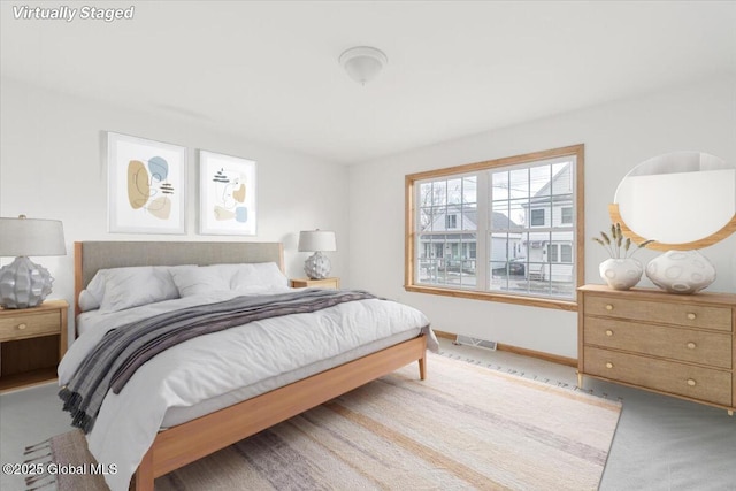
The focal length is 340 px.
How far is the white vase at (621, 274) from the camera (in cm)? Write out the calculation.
Opposite edges: (599, 273), (643, 273)
Real size ≈ 33.7 cm
Size in the image = 643 - 599 = 44 px
Depth = focal length · real size / size in the image = 340 · 33.7 / 44 = 260.4 cm
